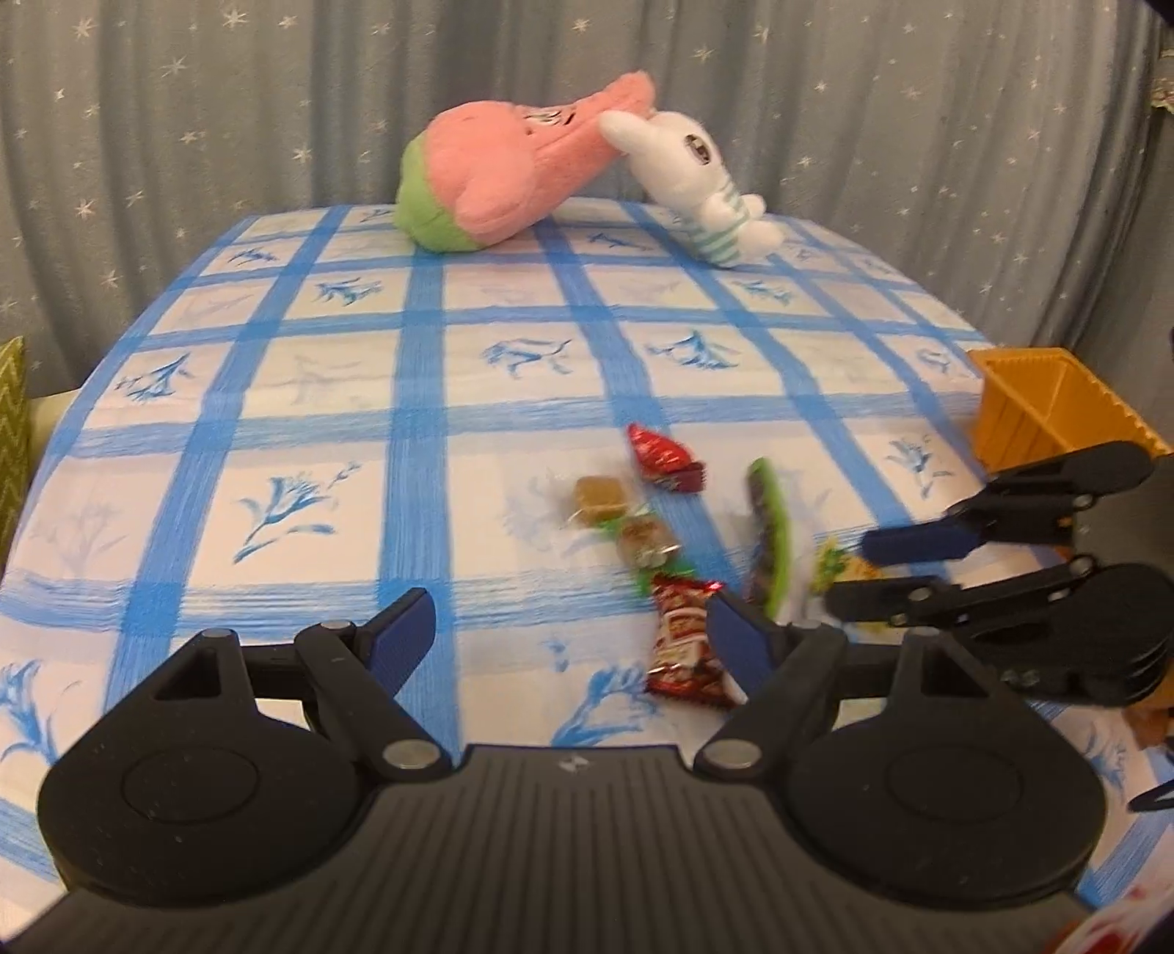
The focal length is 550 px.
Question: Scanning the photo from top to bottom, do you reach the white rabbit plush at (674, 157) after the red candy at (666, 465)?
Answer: no

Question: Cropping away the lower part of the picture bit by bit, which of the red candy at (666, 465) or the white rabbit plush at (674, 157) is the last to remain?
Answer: the white rabbit plush

